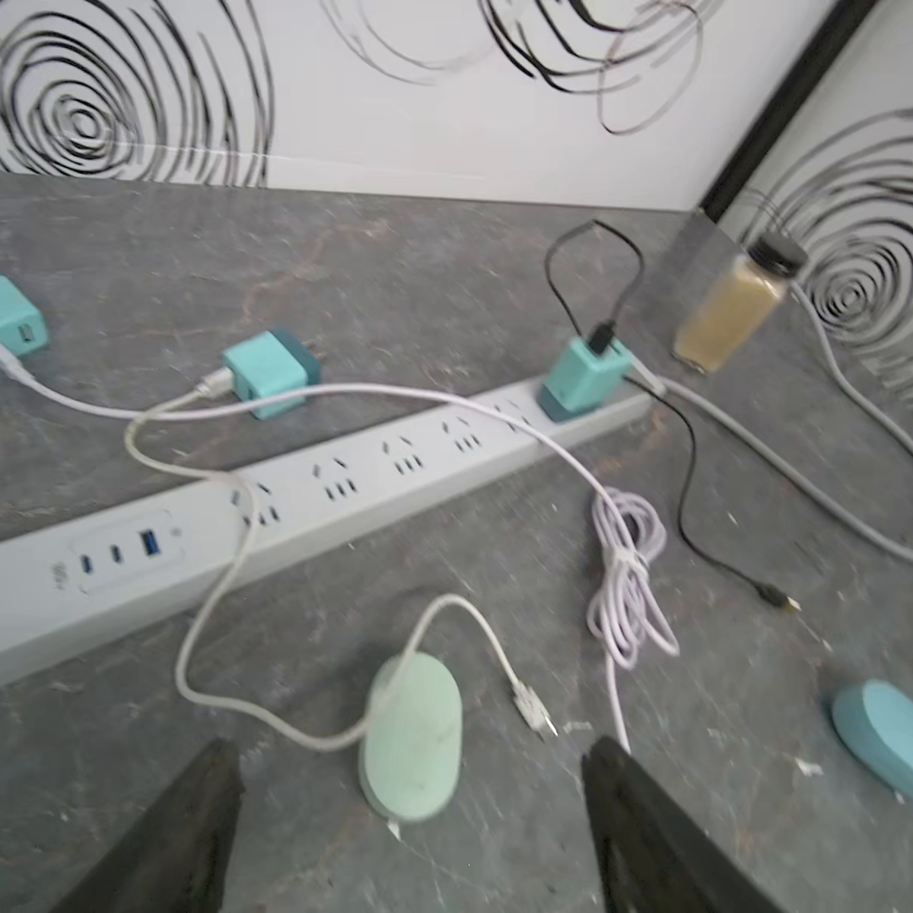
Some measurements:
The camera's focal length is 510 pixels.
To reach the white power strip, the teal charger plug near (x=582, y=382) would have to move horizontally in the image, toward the left.
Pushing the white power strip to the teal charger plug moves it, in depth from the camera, farther
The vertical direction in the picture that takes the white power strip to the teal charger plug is up.
